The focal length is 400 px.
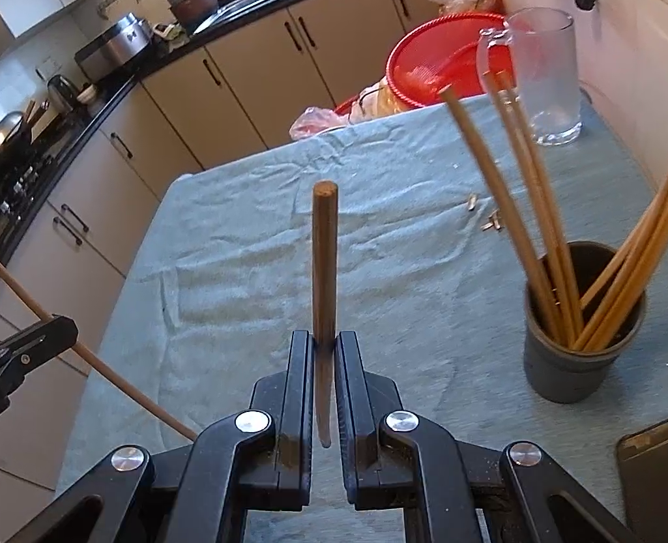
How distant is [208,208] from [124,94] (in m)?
1.164

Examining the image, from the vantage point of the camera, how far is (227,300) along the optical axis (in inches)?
17.98

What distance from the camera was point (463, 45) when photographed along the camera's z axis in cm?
81.3

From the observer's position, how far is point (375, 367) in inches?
13.53

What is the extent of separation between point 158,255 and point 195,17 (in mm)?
1527

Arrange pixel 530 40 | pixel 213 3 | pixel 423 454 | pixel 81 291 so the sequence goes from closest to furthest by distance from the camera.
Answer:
1. pixel 423 454
2. pixel 530 40
3. pixel 81 291
4. pixel 213 3

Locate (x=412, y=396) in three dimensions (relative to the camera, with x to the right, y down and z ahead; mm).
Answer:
(64, 103, 314)

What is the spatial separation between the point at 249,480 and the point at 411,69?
941 millimetres

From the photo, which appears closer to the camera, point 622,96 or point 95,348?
point 622,96

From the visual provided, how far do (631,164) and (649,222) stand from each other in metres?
0.252

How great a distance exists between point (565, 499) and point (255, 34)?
5.175 feet

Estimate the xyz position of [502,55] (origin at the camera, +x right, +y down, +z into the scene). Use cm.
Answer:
(39.3, -48.5, 75.9)

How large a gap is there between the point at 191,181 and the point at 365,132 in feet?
1.061

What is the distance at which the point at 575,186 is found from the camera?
1.203 feet

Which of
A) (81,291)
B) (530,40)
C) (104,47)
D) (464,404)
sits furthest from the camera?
(104,47)

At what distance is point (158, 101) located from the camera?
151.5 cm

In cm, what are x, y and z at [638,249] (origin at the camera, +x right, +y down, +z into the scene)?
(17.9, -0.9, 18.4)

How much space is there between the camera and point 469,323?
1.095 ft

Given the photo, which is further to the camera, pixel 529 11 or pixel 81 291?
pixel 81 291

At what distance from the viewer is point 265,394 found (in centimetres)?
9.1

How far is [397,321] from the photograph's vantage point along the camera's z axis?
1.188 ft

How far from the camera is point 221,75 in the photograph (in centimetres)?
142.9

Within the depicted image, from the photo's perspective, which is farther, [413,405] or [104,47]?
[104,47]
